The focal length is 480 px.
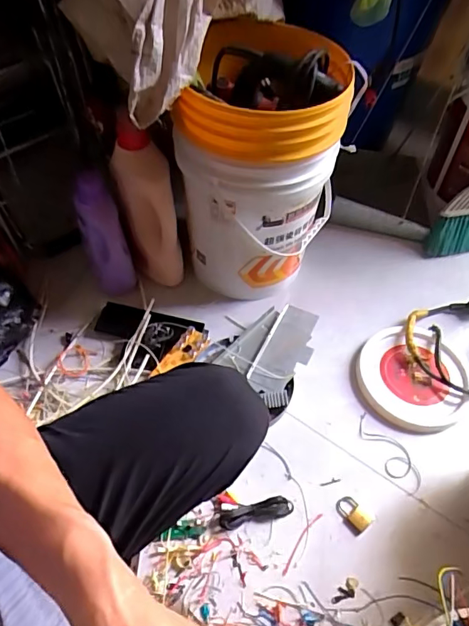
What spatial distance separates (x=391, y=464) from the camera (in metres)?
0.86

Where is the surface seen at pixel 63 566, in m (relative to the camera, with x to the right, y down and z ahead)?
(-0.100, 0.148, 0.281)

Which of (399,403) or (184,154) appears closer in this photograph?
(184,154)

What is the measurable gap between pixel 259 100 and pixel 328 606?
843 millimetres

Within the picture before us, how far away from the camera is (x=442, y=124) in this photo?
1.15m

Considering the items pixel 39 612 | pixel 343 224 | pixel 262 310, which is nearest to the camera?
pixel 39 612

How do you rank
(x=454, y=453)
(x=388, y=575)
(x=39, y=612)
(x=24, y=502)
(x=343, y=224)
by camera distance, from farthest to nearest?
(x=343, y=224) > (x=454, y=453) > (x=388, y=575) > (x=39, y=612) > (x=24, y=502)

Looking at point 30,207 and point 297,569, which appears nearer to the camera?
point 297,569

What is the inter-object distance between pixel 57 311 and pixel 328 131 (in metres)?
0.64

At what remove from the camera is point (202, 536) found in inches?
30.53

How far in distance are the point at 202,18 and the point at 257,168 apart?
0.22 m

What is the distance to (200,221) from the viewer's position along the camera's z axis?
3.059 feet

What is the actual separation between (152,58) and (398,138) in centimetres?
88.7

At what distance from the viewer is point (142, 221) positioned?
96.1cm

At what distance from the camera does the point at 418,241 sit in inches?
46.66

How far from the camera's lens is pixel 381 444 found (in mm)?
891

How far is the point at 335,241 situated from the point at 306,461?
1.804 feet

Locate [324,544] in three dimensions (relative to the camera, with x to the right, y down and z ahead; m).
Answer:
(0.147, 0.376, 0.781)

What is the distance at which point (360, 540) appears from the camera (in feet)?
2.56

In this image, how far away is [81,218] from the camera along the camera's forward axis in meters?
0.94

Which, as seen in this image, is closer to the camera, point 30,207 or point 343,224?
point 30,207

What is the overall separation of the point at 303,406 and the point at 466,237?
2.056ft

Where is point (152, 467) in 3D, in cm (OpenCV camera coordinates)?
(-8.0, 14.9, 46.4)
